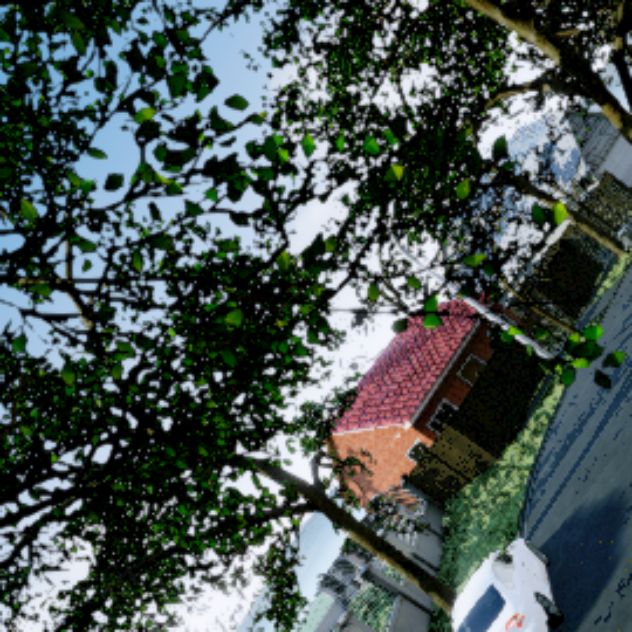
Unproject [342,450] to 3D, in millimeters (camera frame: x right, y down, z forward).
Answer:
(1560, 7299, 39849)

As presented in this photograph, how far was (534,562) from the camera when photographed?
539 inches

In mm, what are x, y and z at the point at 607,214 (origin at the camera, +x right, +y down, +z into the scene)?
(15368, -5275, 38734)

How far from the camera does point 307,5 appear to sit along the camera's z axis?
1924 cm

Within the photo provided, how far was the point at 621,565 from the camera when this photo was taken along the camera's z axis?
424 inches

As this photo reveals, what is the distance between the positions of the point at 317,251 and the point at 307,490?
14.7 m

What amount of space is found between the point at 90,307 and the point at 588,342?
15.2m

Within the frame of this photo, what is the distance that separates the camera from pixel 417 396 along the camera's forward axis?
117 feet

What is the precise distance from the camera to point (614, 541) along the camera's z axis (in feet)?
38.5

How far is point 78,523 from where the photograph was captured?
82.6ft

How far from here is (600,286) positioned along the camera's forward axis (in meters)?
33.7

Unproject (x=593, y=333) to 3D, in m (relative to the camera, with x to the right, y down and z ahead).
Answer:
(1.49, 0.09, 3.87)

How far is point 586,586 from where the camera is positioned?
1160 centimetres

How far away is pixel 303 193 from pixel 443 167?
0.86 meters

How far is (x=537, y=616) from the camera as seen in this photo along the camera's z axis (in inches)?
437
